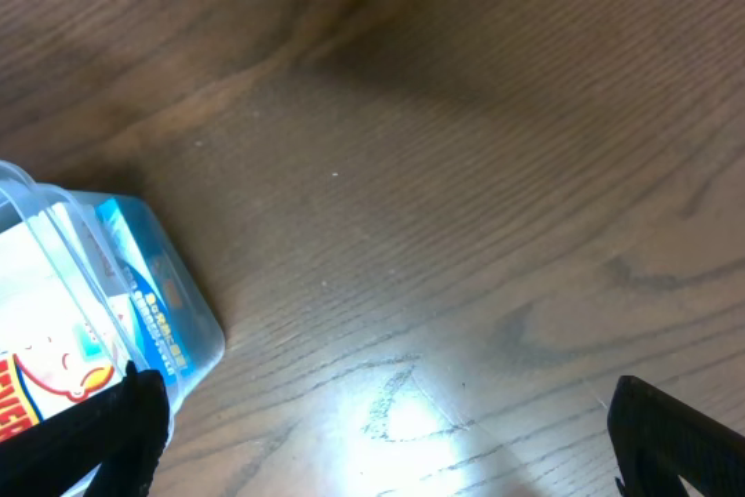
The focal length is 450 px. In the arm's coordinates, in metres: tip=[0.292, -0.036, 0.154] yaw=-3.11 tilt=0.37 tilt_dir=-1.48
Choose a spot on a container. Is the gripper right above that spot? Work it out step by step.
Container: at (33, 207)
Spot straight below the gripper: (395, 289)
Error right in the image: about -0.135 m
Error up in the image: about 0.044 m
Image right, in the arm's axes = (cos(yaw), sin(yaw)) = (cos(-3.11), sin(-3.11)) = (-1.000, -0.032)
Image up, in the arm's axes = (-sin(yaw), cos(yaw)) = (0.032, -1.000)
Move = error right * image right + error up * image up = -0.135 * (-1.000, -0.032) + 0.044 * (0.032, -1.000) = (0.136, -0.040) m
Goal = tip + move = (0.292, -0.036) + (0.136, -0.040) = (0.428, -0.076) m
Length of the move = sqrt(0.136^2 + (-0.040)^2) = 0.142 m
Lined up (within 0.02 m)? 0.142 >= 0.02, so no
